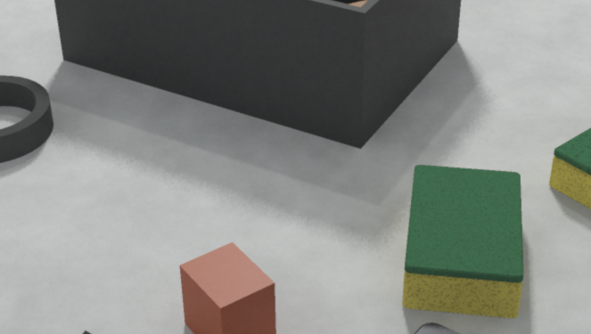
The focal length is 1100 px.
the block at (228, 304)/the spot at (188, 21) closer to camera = block at (228, 304)
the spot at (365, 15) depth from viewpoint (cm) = 80.1
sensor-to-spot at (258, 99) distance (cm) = 89.4
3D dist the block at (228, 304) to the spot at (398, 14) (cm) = 31.5
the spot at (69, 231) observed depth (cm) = 78.6
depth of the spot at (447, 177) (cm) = 77.2
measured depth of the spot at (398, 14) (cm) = 85.9
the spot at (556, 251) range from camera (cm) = 76.3
